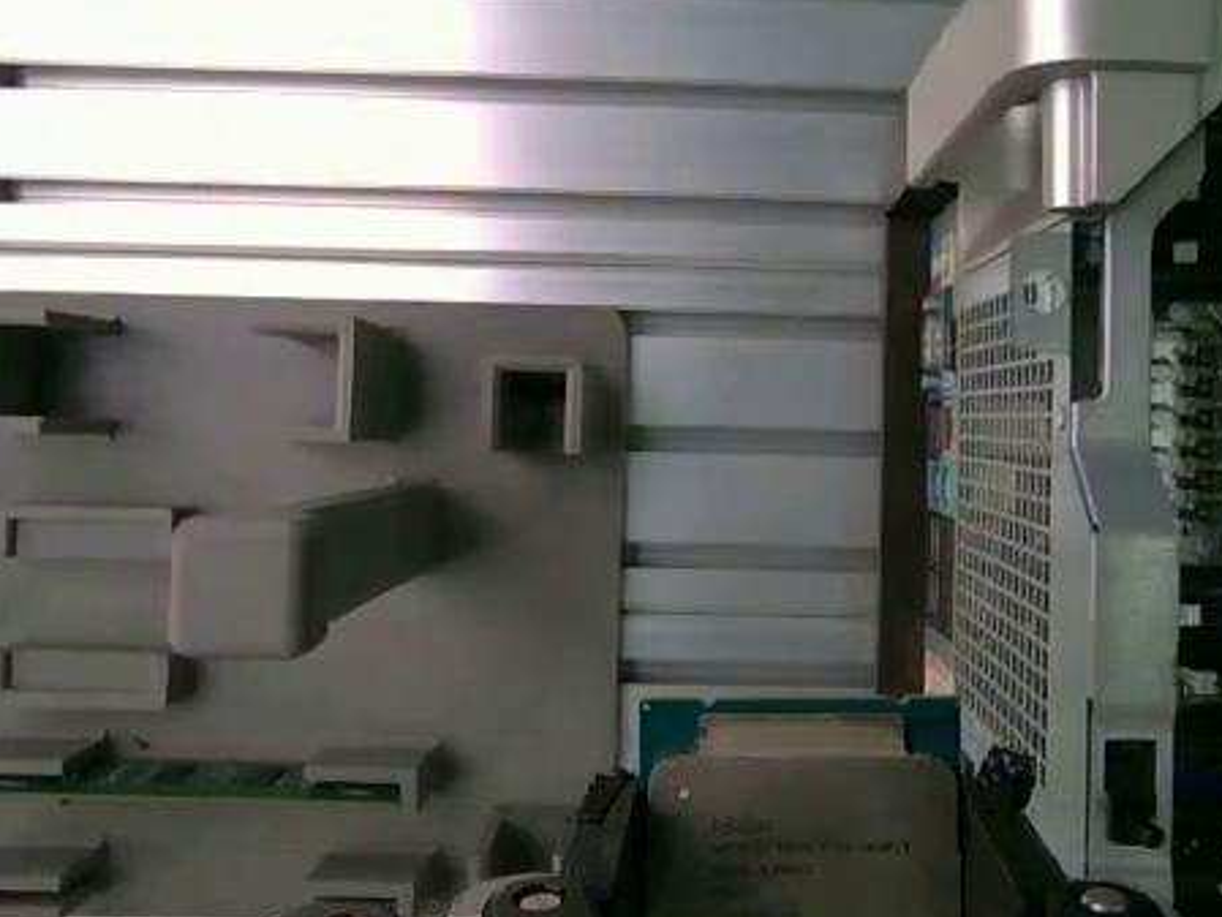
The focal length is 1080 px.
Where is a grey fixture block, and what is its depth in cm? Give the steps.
Location: (262, 583)
Edges: (296, 508), (318, 643)
Size in pixels = sqrt((318 - 296)**2 + (643 - 508)**2) = 137 px
True size ~ 2.9 cm
Depth = focal length * true size / size in pixels = 1080 * 2.9 / 137 = 22.9 cm
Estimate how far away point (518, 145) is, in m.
0.37
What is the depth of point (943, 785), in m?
0.15
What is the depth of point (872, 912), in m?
0.15
